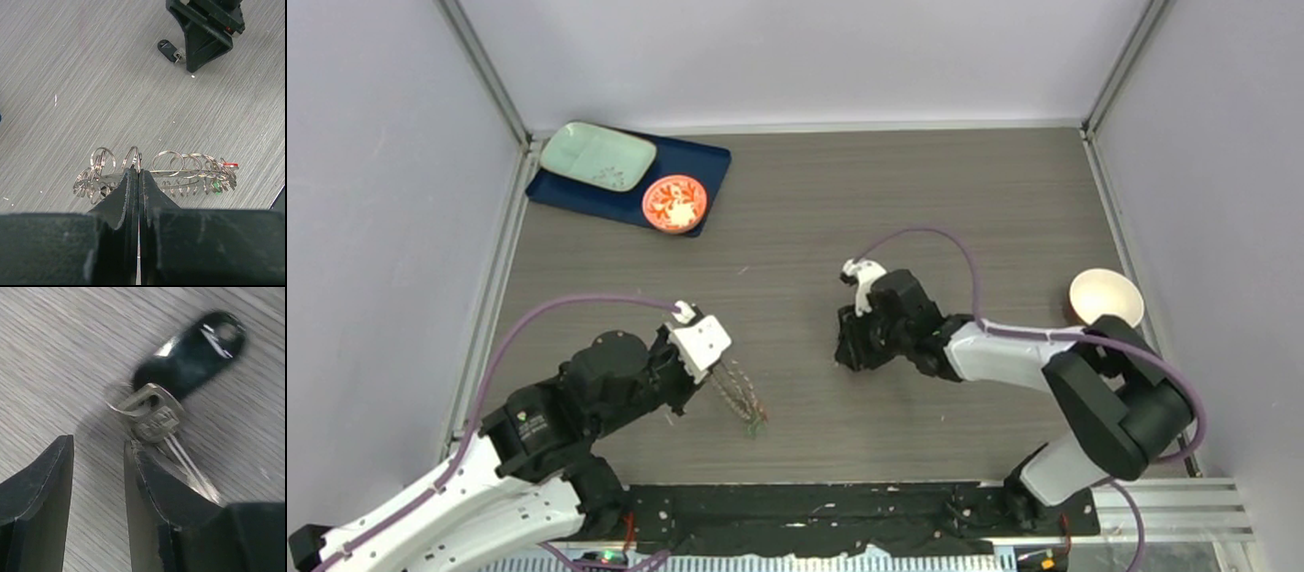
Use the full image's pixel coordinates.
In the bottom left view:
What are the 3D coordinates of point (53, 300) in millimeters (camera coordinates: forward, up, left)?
(147, 55, 38)

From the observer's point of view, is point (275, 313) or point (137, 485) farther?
point (275, 313)

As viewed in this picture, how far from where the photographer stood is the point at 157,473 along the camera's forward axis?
0.348 ft

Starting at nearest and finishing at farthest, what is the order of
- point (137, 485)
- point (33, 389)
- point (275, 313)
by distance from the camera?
point (137, 485) → point (275, 313) → point (33, 389)

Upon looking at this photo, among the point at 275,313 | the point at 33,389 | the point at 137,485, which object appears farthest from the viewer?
the point at 33,389

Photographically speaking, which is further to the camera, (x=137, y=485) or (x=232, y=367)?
(x=232, y=367)

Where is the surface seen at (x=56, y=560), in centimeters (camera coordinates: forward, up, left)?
(10.3, -3.7, 2.5)

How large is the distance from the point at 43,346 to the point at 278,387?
3.80 inches

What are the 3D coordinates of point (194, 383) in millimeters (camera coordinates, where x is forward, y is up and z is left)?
(142, 18, -20)

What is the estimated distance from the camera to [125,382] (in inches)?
5.82

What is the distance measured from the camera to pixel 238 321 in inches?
5.29

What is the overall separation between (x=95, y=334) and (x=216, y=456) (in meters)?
0.070

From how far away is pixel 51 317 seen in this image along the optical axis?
14.9 cm

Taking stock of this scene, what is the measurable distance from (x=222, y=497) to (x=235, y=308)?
73 mm

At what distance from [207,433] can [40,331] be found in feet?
0.273

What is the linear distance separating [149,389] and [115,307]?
36 mm

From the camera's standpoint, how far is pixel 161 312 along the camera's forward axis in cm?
13.9

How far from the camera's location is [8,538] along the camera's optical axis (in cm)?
5.1

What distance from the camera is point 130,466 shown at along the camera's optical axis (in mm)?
119

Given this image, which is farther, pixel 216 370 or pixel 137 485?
pixel 216 370

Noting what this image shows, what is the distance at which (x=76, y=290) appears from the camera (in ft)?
0.474

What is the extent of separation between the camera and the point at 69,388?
6.04 inches

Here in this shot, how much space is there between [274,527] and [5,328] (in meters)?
0.150
